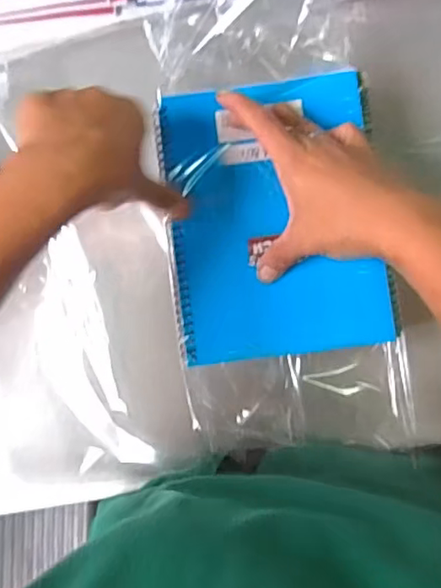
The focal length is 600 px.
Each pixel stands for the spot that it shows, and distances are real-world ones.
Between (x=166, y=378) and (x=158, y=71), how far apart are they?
25.2cm

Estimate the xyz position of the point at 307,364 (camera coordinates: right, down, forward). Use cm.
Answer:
(7.0, 5.5, 47.5)

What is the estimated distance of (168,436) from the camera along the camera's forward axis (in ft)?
1.594

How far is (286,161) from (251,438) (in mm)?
224

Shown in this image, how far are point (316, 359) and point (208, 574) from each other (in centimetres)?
25.1

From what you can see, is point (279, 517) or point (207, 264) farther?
point (207, 264)

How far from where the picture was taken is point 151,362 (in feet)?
1.622

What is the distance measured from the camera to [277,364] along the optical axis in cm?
47.7

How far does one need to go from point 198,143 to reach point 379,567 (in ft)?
0.994

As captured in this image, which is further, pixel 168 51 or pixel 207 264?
pixel 168 51

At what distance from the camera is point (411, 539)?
0.273 metres

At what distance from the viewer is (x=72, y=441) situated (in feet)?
1.665

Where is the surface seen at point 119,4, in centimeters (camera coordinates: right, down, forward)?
(-8.4, -24.5, 49.6)

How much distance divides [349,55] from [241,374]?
27.5 cm

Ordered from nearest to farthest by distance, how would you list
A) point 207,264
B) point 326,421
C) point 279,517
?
1. point 279,517
2. point 207,264
3. point 326,421

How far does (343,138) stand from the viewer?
39.4cm

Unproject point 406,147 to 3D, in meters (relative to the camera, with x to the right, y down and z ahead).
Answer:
(0.156, -0.123, 0.482)

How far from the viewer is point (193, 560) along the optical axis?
0.252m

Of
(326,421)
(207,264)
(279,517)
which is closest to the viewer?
(279,517)

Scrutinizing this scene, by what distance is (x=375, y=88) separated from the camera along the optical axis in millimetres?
475

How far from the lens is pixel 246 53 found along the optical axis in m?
0.491
